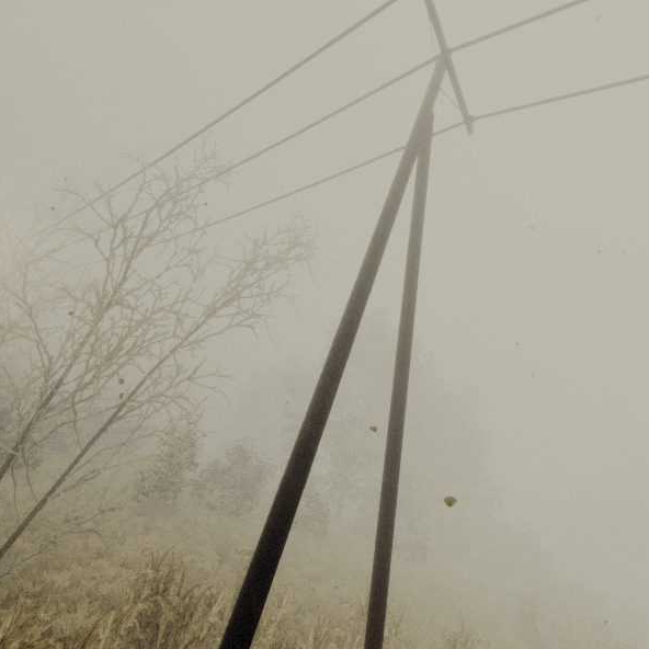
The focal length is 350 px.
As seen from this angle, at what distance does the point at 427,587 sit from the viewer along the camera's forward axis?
1779 cm

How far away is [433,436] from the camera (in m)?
30.6

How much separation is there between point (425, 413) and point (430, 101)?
90.1ft

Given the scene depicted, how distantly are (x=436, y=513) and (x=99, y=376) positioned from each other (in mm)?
32730

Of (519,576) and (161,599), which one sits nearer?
(161,599)

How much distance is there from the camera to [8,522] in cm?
995

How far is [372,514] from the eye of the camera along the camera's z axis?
25.9 metres

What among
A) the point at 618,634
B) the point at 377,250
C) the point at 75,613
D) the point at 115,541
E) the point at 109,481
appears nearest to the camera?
the point at 377,250

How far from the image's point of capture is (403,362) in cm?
550

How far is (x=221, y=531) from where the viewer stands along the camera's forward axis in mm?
15287

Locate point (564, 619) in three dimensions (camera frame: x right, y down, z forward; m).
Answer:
(11.06, 13.61, 15.96)

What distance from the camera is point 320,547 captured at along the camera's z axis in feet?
63.0

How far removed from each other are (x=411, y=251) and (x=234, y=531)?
16303 mm

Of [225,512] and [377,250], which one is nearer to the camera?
[377,250]

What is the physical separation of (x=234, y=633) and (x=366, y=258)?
14.0ft

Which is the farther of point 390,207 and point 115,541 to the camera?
point 115,541

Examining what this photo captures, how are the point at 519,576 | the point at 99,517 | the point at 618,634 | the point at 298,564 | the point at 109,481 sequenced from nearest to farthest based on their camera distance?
the point at 109,481 < the point at 99,517 < the point at 298,564 < the point at 618,634 < the point at 519,576

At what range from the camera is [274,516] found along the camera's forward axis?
3.55 metres

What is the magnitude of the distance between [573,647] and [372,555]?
10.00 metres

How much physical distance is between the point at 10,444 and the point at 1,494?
3963 mm

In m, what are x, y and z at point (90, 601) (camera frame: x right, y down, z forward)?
(-5.58, 6.62, 8.49)

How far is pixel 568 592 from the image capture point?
23529mm
